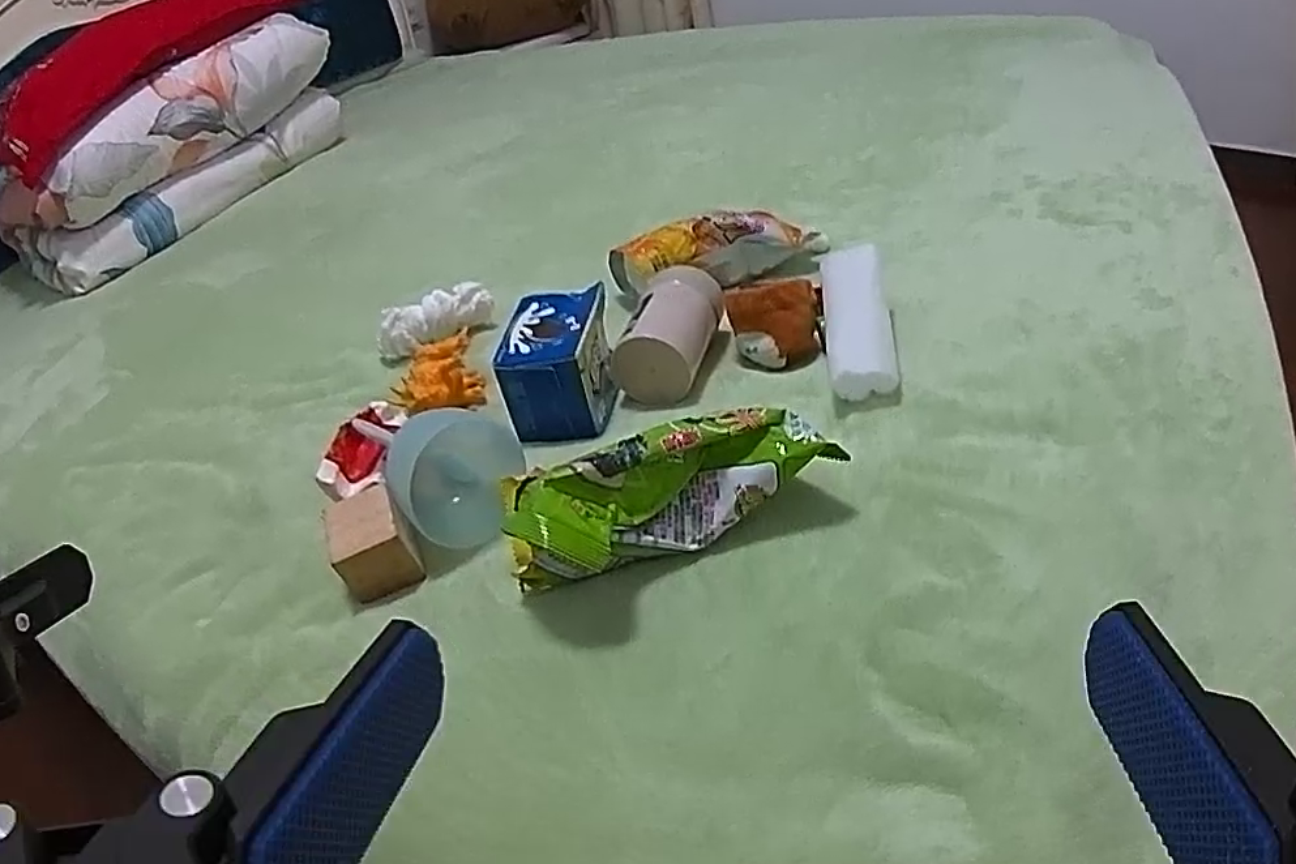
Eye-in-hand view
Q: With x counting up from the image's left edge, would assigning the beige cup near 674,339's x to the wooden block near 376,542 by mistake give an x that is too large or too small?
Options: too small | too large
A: too large
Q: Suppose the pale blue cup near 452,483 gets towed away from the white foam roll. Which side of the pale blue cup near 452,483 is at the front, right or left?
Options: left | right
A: left
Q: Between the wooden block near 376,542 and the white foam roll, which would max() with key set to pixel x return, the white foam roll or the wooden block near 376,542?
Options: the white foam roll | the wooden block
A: the white foam roll
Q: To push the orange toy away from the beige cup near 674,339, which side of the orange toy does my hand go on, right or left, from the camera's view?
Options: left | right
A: right
